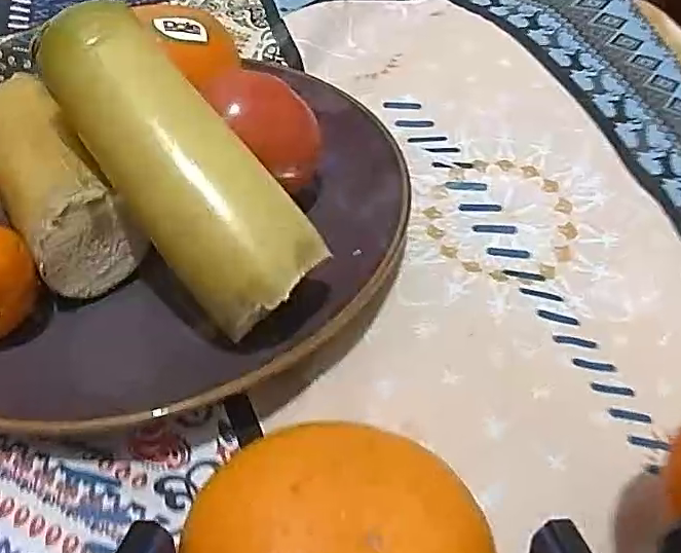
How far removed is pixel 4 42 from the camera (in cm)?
29.1

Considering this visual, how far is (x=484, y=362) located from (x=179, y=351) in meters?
0.09

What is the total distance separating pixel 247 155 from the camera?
164 mm

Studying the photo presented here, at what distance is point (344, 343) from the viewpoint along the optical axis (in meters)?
0.18

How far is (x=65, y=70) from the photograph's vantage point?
6.30 inches

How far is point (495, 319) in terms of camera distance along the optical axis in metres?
0.19

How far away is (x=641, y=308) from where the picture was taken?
195 mm

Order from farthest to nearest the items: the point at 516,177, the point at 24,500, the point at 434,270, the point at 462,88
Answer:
the point at 462,88, the point at 516,177, the point at 434,270, the point at 24,500

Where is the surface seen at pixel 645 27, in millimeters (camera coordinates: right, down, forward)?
(153, -133, 279)

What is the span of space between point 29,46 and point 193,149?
0.20 m

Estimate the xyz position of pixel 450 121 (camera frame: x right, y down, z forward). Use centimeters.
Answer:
(4.3, -6.2, 24.4)

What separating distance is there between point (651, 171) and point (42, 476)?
23.2 cm

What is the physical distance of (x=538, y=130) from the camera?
236 millimetres

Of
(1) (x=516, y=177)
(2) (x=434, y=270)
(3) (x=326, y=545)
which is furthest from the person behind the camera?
(1) (x=516, y=177)

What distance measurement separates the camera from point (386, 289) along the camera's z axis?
0.631ft

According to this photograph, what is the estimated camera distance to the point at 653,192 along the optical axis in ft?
0.72

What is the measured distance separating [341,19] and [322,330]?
0.614 ft

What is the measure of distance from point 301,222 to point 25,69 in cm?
21.5

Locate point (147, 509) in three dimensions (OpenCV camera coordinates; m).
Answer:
(-0.047, 0.055, 0.140)

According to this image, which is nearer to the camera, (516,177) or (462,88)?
(516,177)

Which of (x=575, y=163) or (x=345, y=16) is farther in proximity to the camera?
(x=345, y=16)

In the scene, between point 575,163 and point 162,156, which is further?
point 575,163

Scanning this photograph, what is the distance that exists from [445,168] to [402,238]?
0.181 feet
